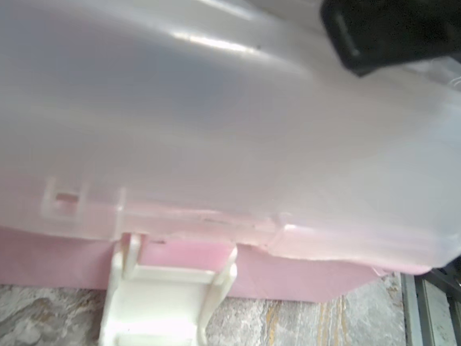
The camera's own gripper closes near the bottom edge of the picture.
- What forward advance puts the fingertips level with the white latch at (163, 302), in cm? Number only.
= 1.7
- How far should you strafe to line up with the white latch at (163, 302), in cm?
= 1.7 left
